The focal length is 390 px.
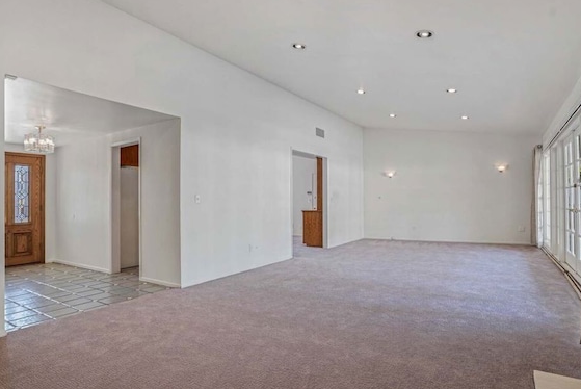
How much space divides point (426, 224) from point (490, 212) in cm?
159

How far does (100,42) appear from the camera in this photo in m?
4.07

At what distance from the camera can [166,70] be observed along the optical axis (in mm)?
4833

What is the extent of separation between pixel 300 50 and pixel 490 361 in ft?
13.2

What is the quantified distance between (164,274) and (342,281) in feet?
7.90

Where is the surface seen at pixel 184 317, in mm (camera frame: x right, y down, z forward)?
(-1028, 1197, 3849)

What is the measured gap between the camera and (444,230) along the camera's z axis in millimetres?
10157

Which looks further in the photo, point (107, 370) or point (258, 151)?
point (258, 151)

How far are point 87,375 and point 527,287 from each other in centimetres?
503

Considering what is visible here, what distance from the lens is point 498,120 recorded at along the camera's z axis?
8.13 m

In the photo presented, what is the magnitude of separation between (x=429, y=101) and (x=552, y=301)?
13.3ft

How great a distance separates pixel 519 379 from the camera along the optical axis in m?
2.49

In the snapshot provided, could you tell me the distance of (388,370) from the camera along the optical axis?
2650 mm

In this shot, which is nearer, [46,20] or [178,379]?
[178,379]

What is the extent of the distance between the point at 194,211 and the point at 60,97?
6.65 ft

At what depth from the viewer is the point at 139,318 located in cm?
385

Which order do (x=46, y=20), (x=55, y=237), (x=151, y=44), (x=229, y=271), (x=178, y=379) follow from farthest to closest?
(x=55, y=237) → (x=229, y=271) → (x=151, y=44) → (x=46, y=20) → (x=178, y=379)

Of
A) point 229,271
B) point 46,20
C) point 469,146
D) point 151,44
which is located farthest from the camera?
point 469,146

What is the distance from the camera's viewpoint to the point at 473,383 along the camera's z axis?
8.05 ft

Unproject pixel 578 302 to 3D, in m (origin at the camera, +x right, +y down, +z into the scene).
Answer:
(3.24, 1.21, 4.26)

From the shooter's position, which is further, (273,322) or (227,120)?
(227,120)

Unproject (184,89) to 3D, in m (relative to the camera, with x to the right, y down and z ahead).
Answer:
(-1.39, -1.37, 5.10)

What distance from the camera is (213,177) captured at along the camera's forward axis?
5.58 m
